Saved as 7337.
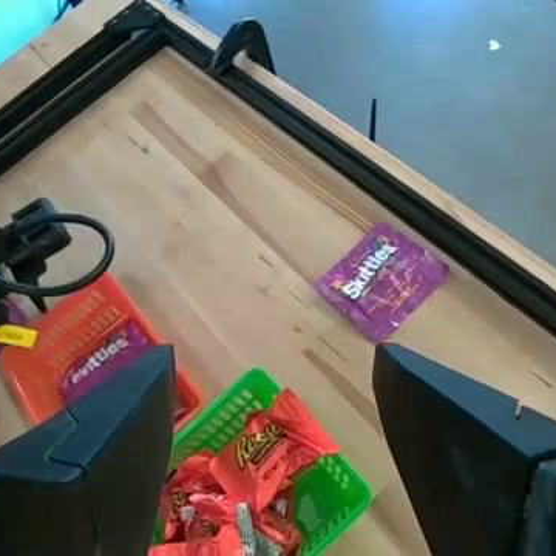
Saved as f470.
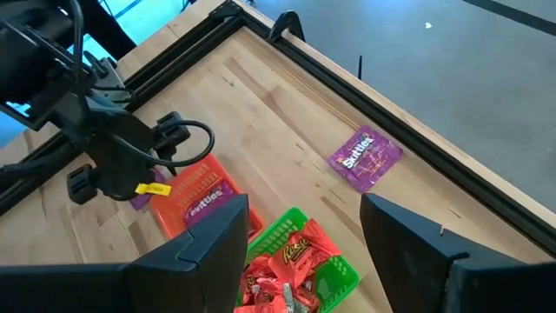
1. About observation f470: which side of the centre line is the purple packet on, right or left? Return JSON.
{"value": "right"}
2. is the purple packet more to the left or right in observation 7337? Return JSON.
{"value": "right"}
